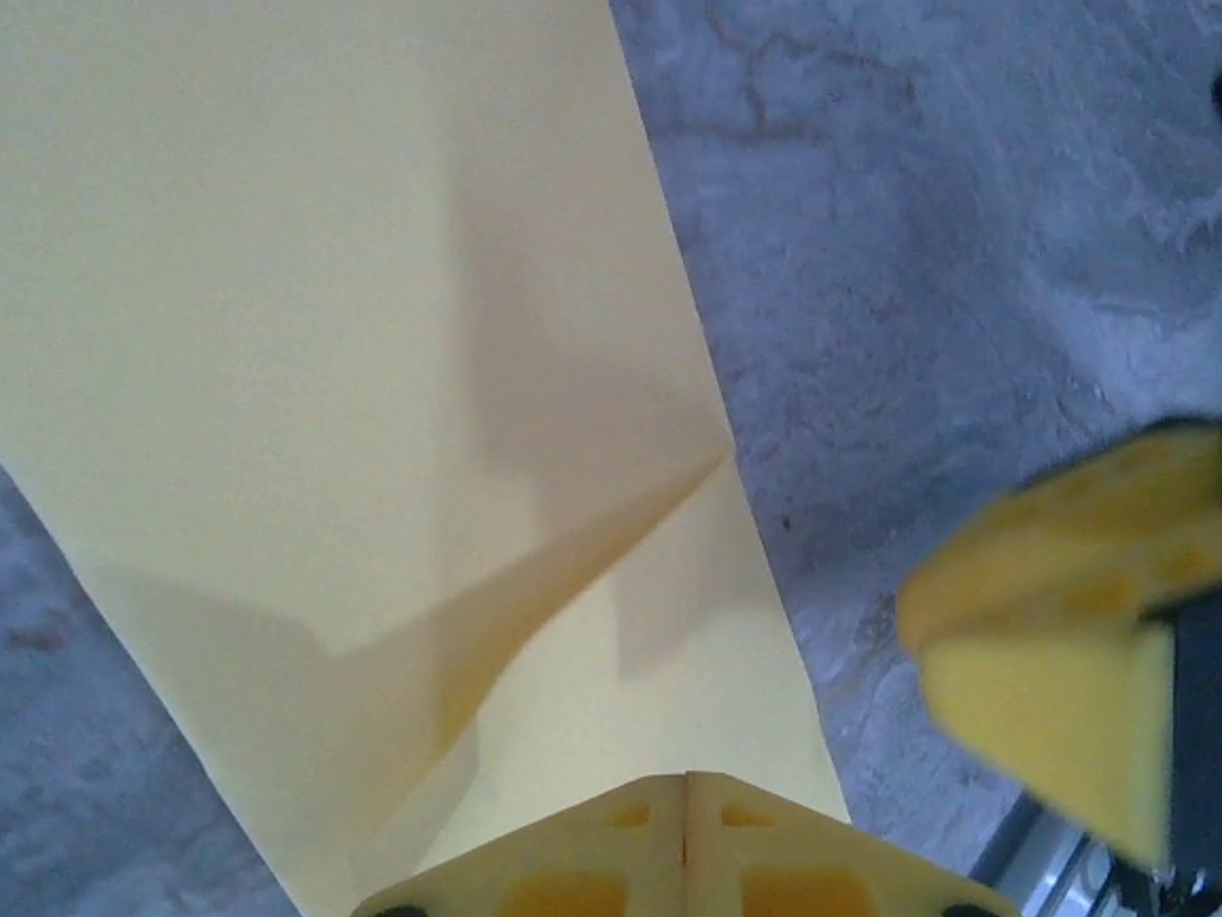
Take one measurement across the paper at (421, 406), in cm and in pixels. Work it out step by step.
Actual size: about 9.7 cm
Edges: (43, 519), (698, 325)
Size in the image = sqrt((698 - 43)^2 + (519 - 325)^2) = 683 px
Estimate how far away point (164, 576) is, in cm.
9.3
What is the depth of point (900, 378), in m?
0.187
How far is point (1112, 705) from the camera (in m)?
0.108
